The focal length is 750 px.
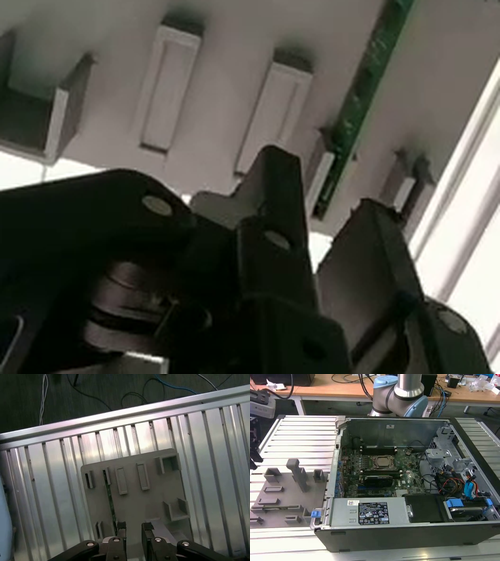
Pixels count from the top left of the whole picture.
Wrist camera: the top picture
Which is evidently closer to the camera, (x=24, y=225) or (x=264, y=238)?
(x=24, y=225)

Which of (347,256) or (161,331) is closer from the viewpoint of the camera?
(161,331)

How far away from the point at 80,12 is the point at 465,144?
176mm

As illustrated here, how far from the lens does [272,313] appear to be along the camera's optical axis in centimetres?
9.4

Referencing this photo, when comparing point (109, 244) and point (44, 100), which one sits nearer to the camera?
point (109, 244)

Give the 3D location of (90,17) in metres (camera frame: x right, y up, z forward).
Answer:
(-0.065, 0.068, 0.314)

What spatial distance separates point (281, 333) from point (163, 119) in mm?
239

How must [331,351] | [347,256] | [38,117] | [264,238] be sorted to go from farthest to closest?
[38,117], [347,256], [264,238], [331,351]

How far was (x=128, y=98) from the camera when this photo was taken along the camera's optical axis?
0.327 meters

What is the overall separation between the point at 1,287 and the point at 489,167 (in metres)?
0.295

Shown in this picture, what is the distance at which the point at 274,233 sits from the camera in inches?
4.76

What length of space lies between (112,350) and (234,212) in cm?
3.5

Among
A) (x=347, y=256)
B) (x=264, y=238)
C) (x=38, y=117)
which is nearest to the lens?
(x=264, y=238)

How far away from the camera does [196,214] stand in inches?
4.74

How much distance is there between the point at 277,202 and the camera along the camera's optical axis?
0.132 metres

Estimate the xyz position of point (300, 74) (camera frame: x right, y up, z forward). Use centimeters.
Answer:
(2.0, 4.5, 30.9)

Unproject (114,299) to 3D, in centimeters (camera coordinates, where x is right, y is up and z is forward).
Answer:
(-2.0, -1.6, 10.8)

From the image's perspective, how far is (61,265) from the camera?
0.095 m

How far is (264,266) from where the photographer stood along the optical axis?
0.110 metres

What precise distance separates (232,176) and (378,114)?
0.070 metres

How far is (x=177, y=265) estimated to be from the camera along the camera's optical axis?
110mm

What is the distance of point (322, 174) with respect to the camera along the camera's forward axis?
31.4 centimetres

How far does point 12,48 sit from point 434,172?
0.190 meters
